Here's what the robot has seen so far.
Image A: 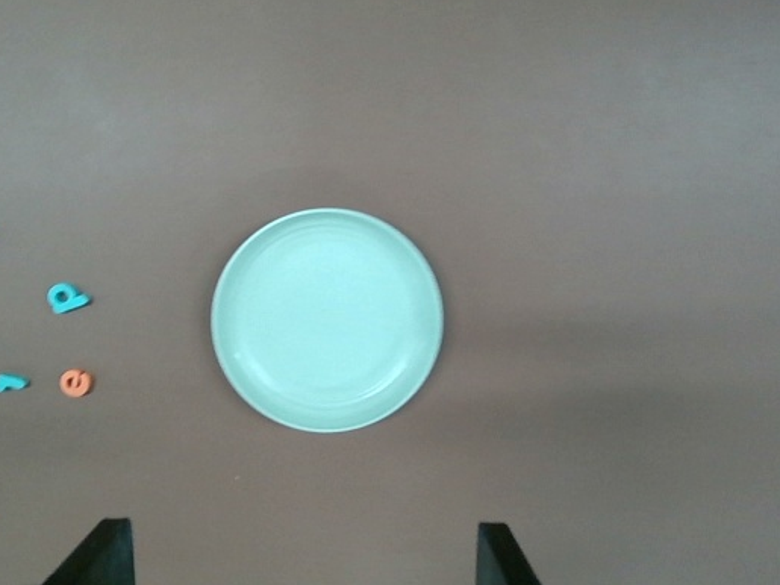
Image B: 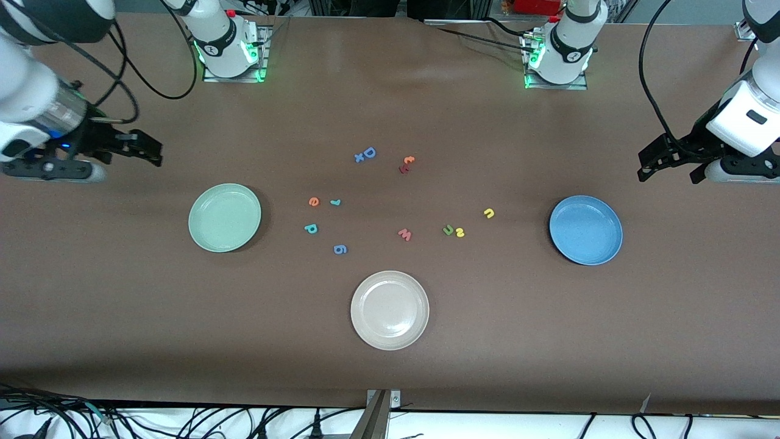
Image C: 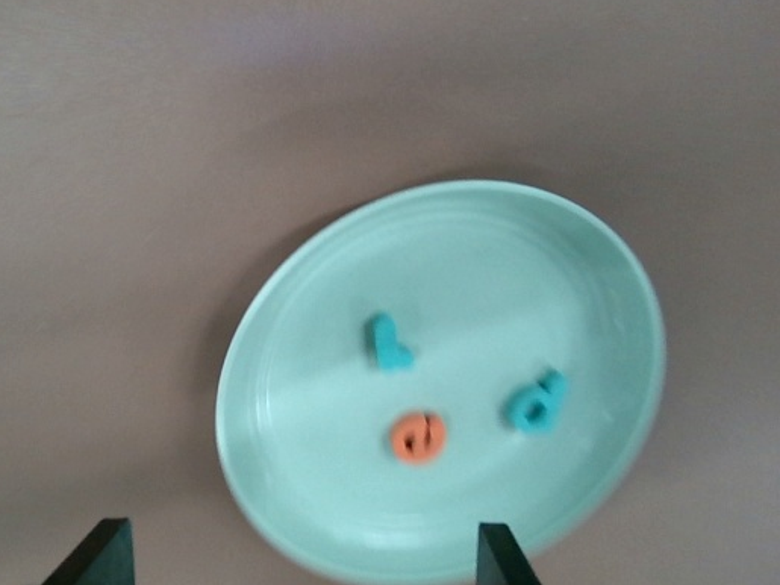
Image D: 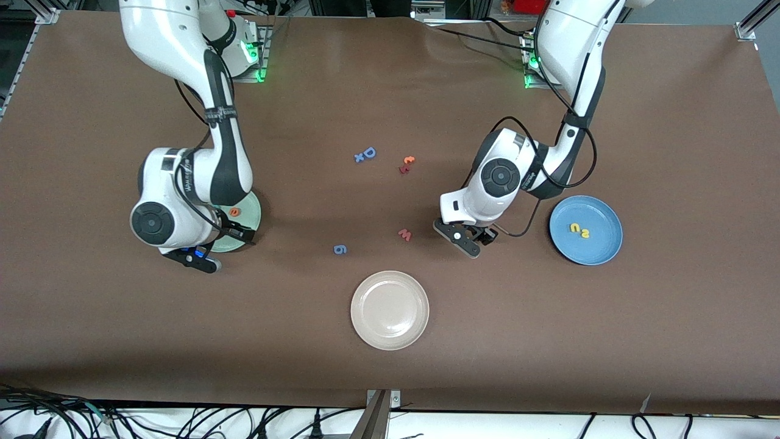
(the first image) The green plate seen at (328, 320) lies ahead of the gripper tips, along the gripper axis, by 37.1 cm.
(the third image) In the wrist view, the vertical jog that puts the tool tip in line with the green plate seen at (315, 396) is 1.4 cm up.
